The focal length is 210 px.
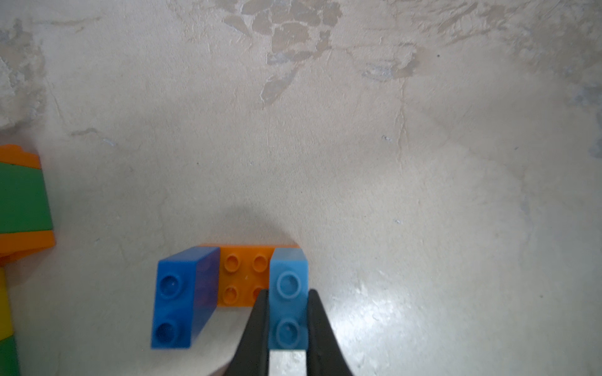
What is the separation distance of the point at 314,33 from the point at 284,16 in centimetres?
2.6

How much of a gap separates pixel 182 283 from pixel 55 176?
4.87 inches

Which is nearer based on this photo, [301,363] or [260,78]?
[301,363]

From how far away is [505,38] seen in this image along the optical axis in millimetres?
158

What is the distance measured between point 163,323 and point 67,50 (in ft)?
0.607

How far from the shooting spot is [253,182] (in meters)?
0.136

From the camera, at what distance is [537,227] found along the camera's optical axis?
13.9cm

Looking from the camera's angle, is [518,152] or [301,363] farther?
[518,152]

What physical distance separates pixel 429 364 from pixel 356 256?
72 mm

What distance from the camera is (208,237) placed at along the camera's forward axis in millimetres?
130

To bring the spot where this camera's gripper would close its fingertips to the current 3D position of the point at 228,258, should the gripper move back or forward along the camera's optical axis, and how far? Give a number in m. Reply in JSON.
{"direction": "forward", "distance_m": 0.024}

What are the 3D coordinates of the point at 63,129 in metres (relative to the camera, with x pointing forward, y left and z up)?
(0.137, 0.149, 0.032)

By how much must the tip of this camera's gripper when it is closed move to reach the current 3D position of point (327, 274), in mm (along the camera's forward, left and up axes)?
(34, -22, -3)

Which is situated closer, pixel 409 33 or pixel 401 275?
pixel 401 275

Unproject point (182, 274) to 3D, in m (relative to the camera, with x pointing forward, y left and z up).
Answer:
(0.085, 0.044, -0.035)

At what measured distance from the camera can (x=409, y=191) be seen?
13.9cm

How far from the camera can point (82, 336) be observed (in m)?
0.121

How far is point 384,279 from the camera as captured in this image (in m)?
0.130

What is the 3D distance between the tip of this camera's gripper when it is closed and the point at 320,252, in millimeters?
41

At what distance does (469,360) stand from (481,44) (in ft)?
0.661

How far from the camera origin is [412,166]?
0.141 metres

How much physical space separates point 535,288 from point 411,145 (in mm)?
113

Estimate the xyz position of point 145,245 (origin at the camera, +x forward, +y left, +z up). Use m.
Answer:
(0.129, 0.089, -0.036)

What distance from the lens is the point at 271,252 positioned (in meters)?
0.122

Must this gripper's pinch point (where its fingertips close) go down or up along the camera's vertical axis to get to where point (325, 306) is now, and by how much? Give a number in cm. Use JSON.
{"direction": "down", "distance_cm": 1.9}
